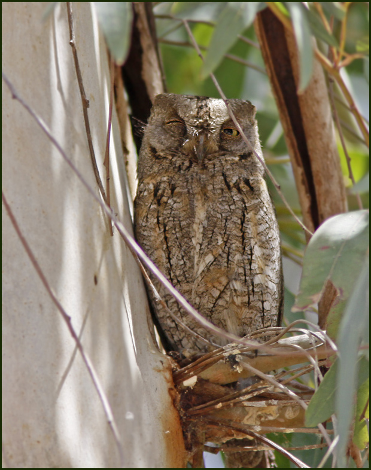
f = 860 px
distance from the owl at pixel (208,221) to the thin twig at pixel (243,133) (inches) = 3.0
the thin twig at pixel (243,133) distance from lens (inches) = 22.3
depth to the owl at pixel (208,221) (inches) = 24.0
